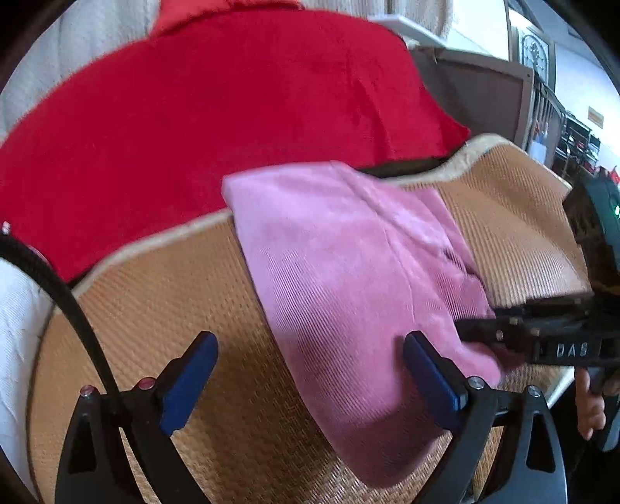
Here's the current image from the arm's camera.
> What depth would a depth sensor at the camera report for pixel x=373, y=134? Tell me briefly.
Along the camera's viewing axis, pixel x=373, y=134 is 17.9 inches out.
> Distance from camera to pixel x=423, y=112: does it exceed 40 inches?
no
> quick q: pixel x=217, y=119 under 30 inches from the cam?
yes
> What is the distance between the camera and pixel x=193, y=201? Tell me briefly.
From where the picture was taken, pixel x=193, y=201 is about 14.9 inches away.
